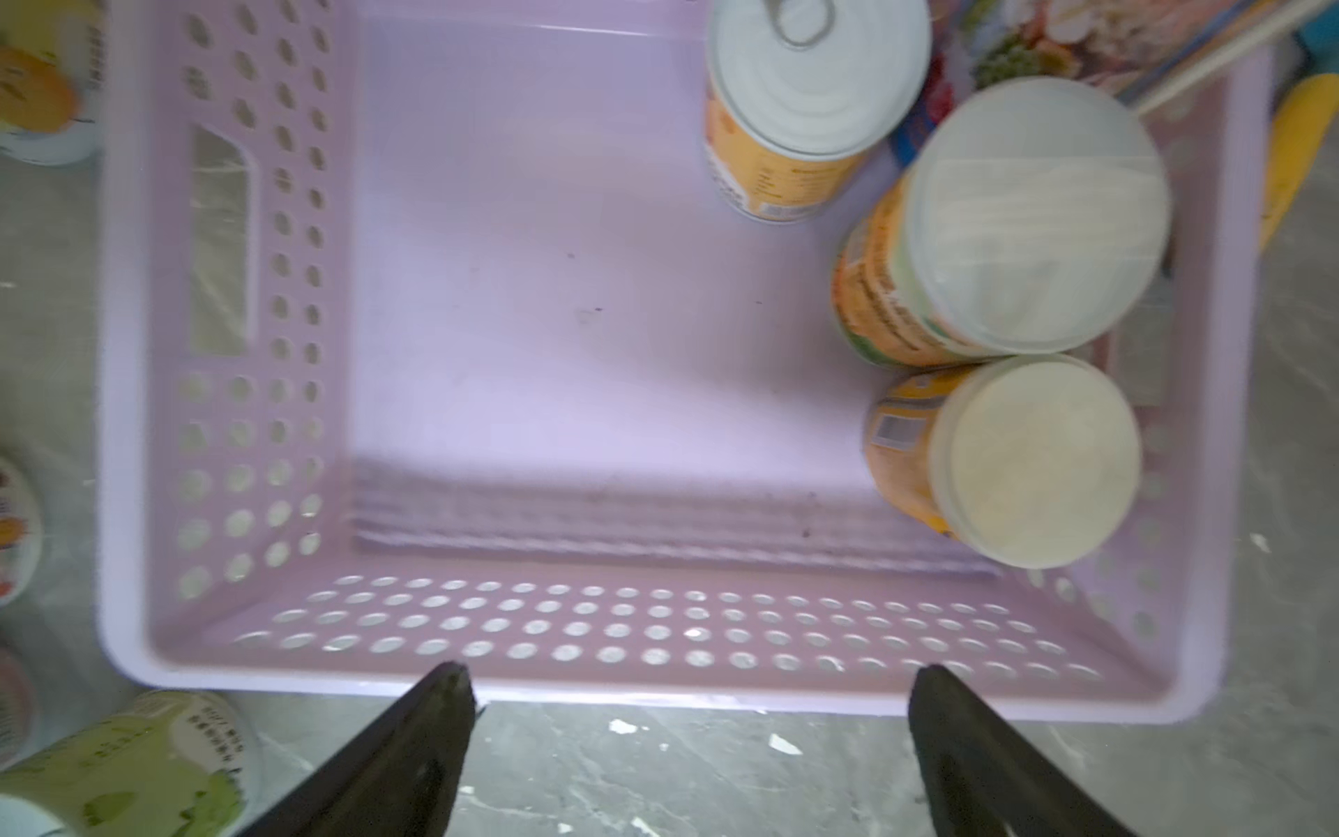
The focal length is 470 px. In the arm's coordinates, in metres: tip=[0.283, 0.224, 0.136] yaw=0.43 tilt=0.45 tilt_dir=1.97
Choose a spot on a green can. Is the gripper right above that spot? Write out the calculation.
Green can: at (160, 771)
Where the gripper would land: (679, 529)
Error right in the image ~ -0.211 m
Error up in the image ~ -0.085 m
Image right, in the arm's axes = (cos(yaw), sin(yaw)) = (cos(0.43), sin(0.43)) = (0.909, 0.417)
Image up, in the arm's axes = (-sin(yaw), cos(yaw)) = (-0.417, 0.909)
Move = error right * image right + error up * image up = -0.211 * (0.909, 0.417) + (-0.085) * (-0.417, 0.909) = (-0.156, -0.165) m
New position = tip + move = (0.283, 0.224) + (-0.156, -0.165) = (0.127, 0.059) m
Distance to move = sqrt((-0.156)**2 + (-0.165)**2) = 0.227 m
Lined up (within 0.02 m)? 0.227 >= 0.02, so no
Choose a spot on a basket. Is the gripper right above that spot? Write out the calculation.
Basket: at (499, 446)
Where the gripper would land: (679, 529)
Error right in the image ~ -0.084 m
Error up in the image ~ 0.037 m
Image right, in the arm's axes = (cos(yaw), sin(yaw)) = (cos(0.43), sin(0.43)) = (0.909, 0.417)
Image up, in the arm's axes = (-sin(yaw), cos(yaw)) = (-0.417, 0.909)
Move = error right * image right + error up * image up = -0.084 * (0.909, 0.417) + 0.037 * (-0.417, 0.909) = (-0.092, -0.001) m
New position = tip + move = (0.283, 0.224) + (-0.092, -0.001) = (0.191, 0.223) m
Distance to move = sqrt((-0.092)**2 + (-0.001)**2) = 0.092 m
Lined up (within 0.02 m)? 0.092 >= 0.02, so no
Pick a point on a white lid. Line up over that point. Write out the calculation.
White lid: at (820, 100)
Where the gripper would land: (679, 529)
Error right in the image ~ 0.046 m
Error up in the image ~ 0.151 m
Image right, in the arm's axes = (cos(yaw), sin(yaw)) = (cos(0.43), sin(0.43)) = (0.909, 0.417)
Image up, in the arm's axes = (-sin(yaw), cos(yaw)) = (-0.417, 0.909)
Move = error right * image right + error up * image up = 0.046 * (0.909, 0.417) + 0.151 * (-0.417, 0.909) = (-0.021, 0.156) m
New position = tip + move = (0.283, 0.224) + (-0.021, 0.156) = (0.262, 0.380) m
Distance to move = sqrt((-0.021)**2 + 0.156**2) = 0.157 m
Lined up before the move (within 0.02 m)? 0.157 >= 0.02, so no
